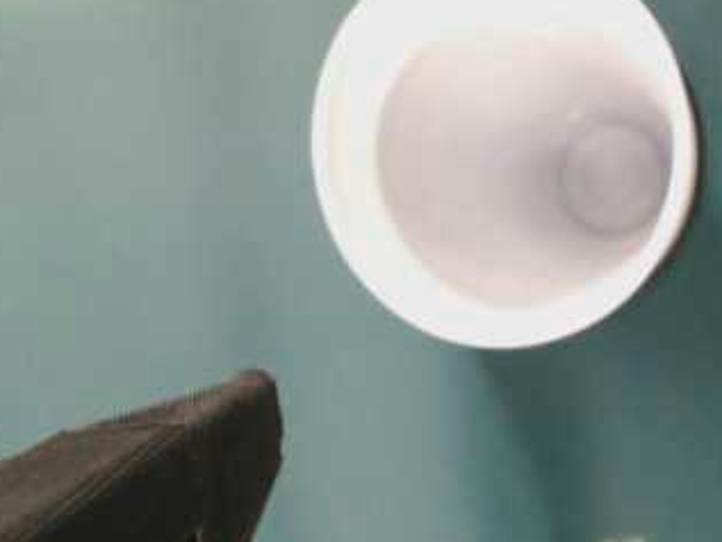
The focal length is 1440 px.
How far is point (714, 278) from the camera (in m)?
0.36
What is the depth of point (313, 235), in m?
0.36
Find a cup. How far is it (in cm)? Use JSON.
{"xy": [506, 142], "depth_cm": 32.5}
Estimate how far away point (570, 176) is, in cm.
34.7
